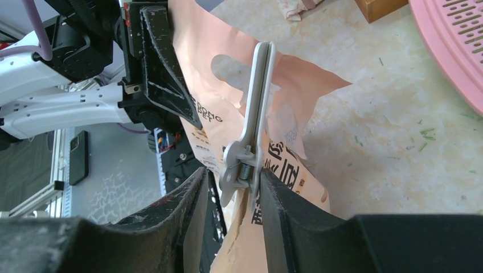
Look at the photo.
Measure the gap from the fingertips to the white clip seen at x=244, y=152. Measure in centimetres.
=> 1.3
